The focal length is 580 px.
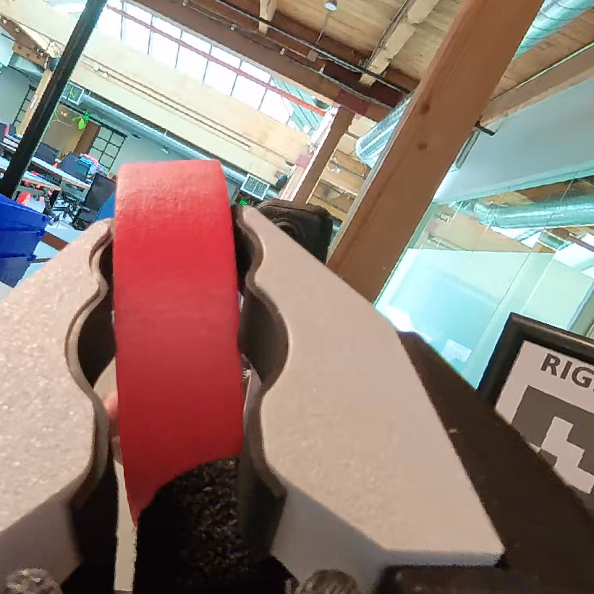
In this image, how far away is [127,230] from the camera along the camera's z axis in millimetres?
116

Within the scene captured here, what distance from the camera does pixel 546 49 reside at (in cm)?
445.6

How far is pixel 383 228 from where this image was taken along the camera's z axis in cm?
184.1

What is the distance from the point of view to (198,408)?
114 millimetres

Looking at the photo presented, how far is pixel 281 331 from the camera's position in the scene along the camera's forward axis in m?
0.096
